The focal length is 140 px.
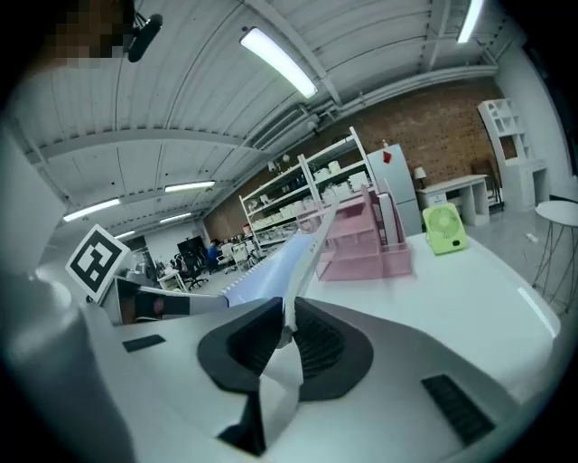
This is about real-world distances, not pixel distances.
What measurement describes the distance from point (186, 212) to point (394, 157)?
636.4cm

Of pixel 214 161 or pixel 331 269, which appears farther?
pixel 214 161

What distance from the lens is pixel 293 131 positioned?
2.349 m

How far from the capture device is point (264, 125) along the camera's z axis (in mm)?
2047

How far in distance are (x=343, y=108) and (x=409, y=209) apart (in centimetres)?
201.6

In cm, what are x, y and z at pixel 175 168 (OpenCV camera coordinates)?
(-242.9, -134.7, 233.1)

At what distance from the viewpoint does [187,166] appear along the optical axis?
98.53 inches

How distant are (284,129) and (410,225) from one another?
107.07 inches

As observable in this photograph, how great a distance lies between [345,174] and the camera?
7.251 ft

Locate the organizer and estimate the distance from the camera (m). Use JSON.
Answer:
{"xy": [366, 237], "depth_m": 0.363}

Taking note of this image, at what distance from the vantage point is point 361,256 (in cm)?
37.8

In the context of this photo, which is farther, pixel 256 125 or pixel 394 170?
pixel 256 125

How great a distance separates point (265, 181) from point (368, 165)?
2.727 meters

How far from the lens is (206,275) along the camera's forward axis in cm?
466.9

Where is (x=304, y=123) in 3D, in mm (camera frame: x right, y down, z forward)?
(334, -2004, 2159)

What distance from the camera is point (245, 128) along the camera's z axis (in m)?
2.210

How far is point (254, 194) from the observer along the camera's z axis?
3.228 m

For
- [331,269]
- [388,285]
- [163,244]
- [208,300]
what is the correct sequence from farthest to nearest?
[163,244], [331,269], [388,285], [208,300]

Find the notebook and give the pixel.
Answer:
(281, 266)
